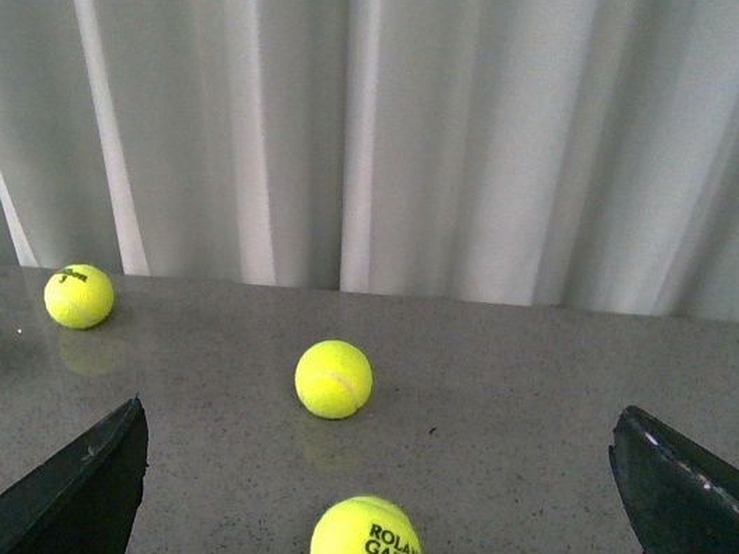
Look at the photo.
gripper line to the ball at x=367, y=549, vertical (wrist cam) (centimeters): down: 20.5
fingertip approach offset of the ball at x=367, y=549 (centimeters): 11.9
